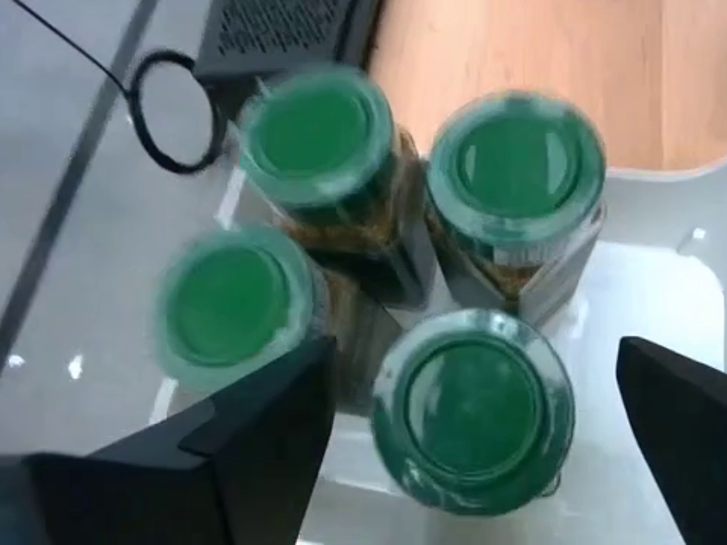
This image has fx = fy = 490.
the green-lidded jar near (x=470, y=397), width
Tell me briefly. Somewhere near 1.7 inches.
